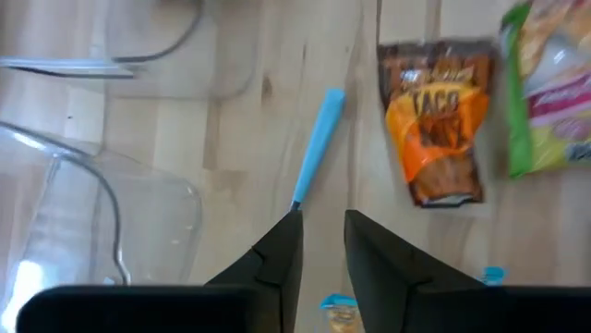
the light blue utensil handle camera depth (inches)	9
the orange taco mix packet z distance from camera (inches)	9
